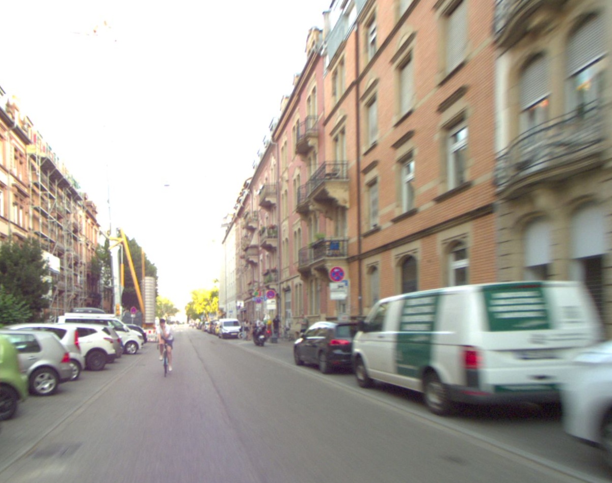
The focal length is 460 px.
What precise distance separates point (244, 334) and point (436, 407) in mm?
32276

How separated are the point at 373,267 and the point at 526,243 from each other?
816 cm

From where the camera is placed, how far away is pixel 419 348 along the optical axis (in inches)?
309

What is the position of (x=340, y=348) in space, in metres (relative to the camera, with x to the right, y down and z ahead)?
(0.82, 2.78, 12.44)

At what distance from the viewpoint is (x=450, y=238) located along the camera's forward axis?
15128 mm

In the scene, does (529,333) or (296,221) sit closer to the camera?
(529,333)

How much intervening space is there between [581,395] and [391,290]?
13.6 meters

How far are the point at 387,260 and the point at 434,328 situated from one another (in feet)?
37.6

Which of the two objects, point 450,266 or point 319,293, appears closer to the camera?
point 450,266

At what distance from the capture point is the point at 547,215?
1141 centimetres

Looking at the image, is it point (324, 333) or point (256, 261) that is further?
point (256, 261)

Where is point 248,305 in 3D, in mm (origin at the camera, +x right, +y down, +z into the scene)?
(-6657, 7195, 53430)

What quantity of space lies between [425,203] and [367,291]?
530cm

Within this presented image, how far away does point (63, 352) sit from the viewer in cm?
885

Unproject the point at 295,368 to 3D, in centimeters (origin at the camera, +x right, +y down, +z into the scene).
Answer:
(-38, 413, 1525)

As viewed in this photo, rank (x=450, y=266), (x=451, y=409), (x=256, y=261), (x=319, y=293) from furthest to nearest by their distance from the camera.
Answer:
(x=256, y=261)
(x=319, y=293)
(x=450, y=266)
(x=451, y=409)

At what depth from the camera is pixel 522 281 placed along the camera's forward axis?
40.6 feet

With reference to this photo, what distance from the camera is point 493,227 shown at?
1337 centimetres

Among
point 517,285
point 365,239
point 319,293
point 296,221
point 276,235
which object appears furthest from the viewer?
point 276,235

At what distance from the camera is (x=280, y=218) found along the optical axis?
37.9 meters

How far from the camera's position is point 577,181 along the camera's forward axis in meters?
11.0

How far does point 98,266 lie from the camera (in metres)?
50.0

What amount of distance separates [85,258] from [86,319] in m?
37.0
